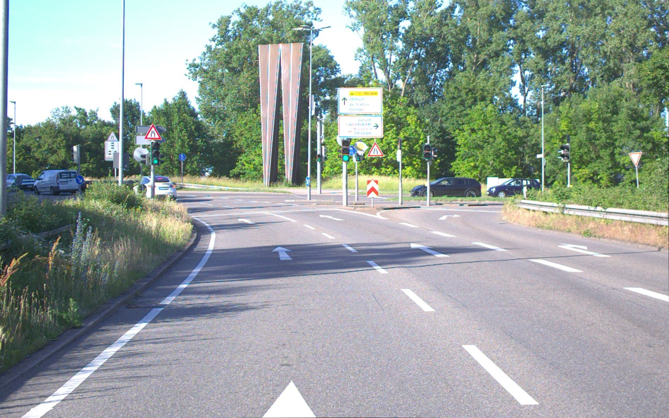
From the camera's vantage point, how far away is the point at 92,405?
8.13 m

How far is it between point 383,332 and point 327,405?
3947mm

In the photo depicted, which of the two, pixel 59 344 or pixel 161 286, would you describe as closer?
pixel 59 344

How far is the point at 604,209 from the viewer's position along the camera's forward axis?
33493 mm

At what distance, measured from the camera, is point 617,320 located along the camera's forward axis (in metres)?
13.0

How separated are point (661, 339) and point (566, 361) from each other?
1843mm

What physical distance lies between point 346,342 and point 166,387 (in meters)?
2.75

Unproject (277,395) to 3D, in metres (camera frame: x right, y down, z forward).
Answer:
(-0.39, 1.34, 8.46)

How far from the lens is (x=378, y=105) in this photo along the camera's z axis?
59.2 meters

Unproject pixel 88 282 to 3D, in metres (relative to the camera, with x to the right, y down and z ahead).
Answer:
(-2.82, 0.90, 13.82)

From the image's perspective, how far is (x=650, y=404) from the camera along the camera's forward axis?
8.23m

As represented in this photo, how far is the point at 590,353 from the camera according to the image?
10.5 metres

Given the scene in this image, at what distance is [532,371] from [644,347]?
1709mm

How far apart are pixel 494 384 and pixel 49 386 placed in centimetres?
335

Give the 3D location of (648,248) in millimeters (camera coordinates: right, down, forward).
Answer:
(6948, 950, 26213)

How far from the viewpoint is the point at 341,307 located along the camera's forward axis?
1449 centimetres

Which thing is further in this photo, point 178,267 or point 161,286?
point 178,267

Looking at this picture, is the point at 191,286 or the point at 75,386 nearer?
the point at 75,386

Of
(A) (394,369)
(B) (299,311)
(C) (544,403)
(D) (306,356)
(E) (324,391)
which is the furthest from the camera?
(B) (299,311)

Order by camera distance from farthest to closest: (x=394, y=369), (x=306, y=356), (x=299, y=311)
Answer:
(x=299, y=311), (x=306, y=356), (x=394, y=369)

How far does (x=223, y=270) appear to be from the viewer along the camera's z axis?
67.3 ft

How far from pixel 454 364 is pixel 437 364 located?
144mm

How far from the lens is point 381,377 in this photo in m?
9.39
